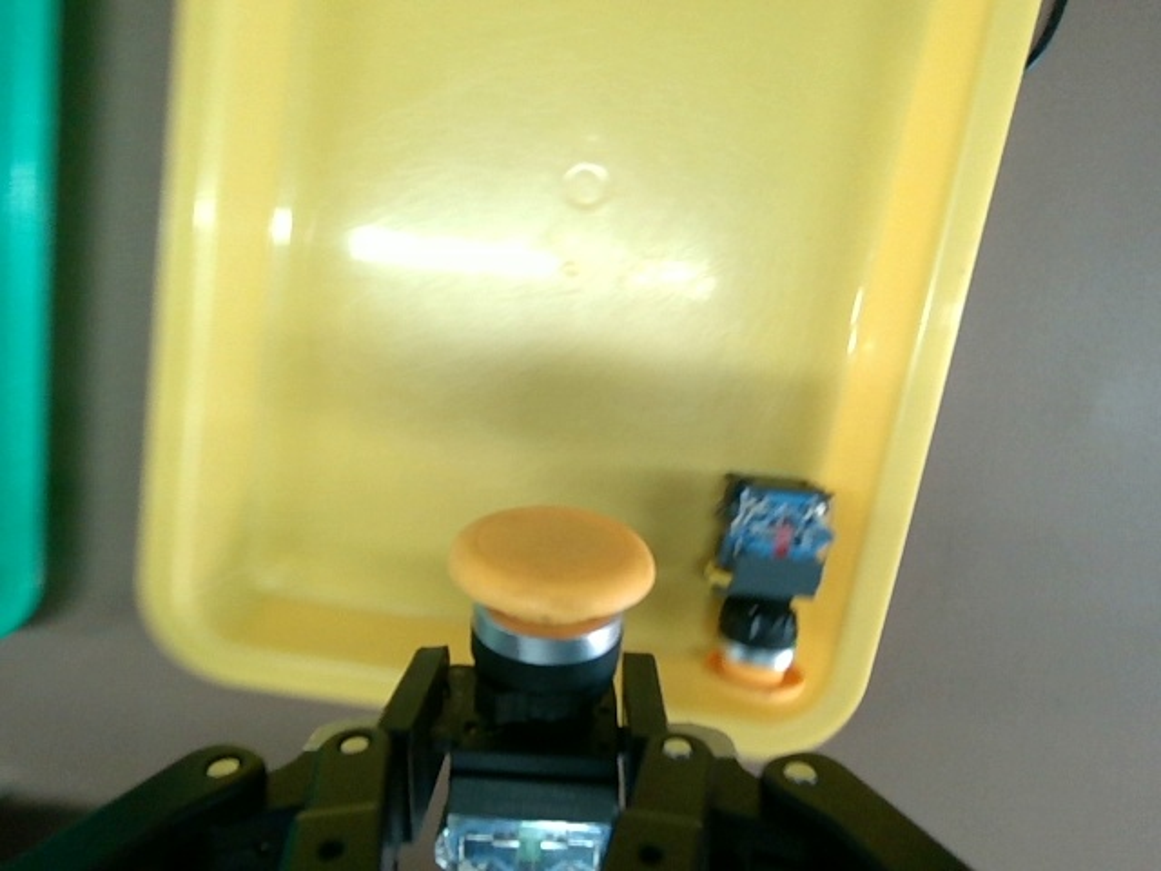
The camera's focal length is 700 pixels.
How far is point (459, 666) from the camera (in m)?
0.153
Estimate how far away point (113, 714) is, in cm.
28.3
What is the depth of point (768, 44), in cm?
24.7
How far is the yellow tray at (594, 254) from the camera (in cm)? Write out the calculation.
Actual size ≈ 26.7 cm
Edge pixels: (158, 327), (943, 381)
Apparent size = √((943 − 158)² + (381 − 327)²) = 787 px
Depth = focal length × actual size / apparent size = 700 × 26.7 / 787 = 23.7 cm
